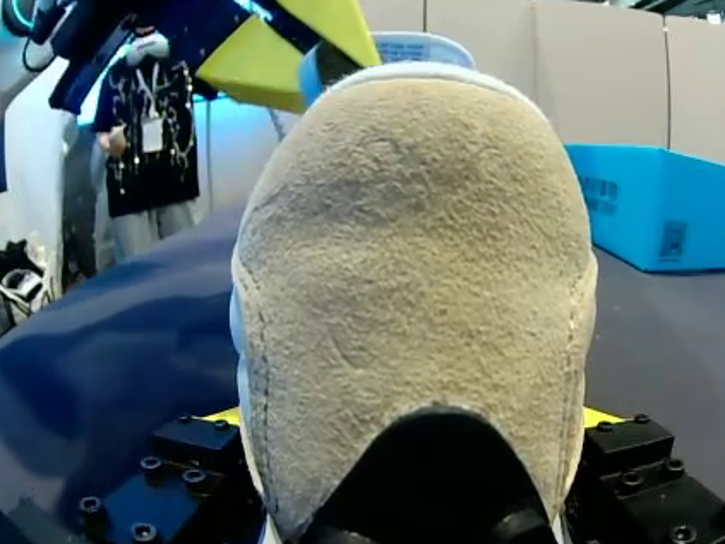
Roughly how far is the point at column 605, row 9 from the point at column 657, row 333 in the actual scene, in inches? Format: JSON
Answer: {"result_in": 86}
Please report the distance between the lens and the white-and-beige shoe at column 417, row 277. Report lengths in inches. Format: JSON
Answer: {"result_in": 2}
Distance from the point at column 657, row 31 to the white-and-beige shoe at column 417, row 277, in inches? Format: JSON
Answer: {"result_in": 96}
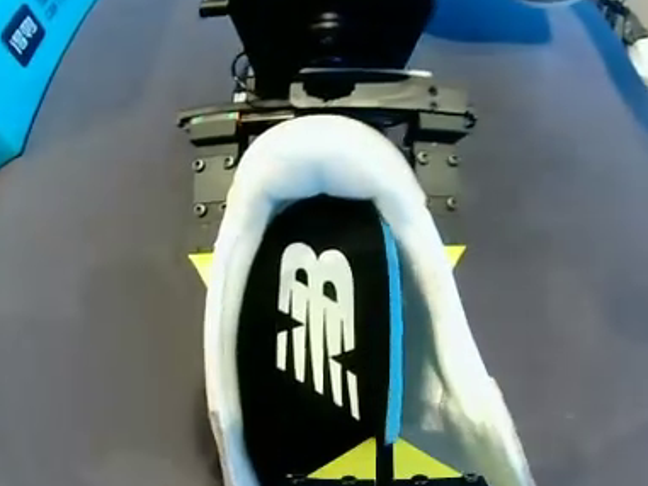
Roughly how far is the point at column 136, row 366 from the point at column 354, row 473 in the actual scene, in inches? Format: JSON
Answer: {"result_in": 6}
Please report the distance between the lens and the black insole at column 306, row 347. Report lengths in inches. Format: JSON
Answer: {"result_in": 4}
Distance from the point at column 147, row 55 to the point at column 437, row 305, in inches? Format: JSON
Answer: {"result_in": 13}
